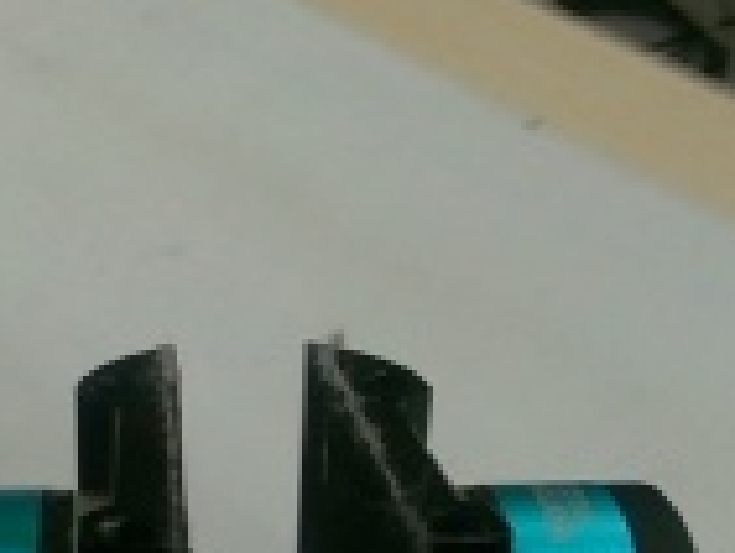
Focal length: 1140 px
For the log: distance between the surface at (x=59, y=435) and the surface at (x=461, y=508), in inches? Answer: 5.5
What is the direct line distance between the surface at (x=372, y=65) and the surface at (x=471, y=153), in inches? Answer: 1.5
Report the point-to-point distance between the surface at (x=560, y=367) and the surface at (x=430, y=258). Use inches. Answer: 1.4
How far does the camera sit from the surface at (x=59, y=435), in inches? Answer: 8.0
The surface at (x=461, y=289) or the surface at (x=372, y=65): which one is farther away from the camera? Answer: surface at (x=372, y=65)
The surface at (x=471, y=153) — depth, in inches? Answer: 11.0
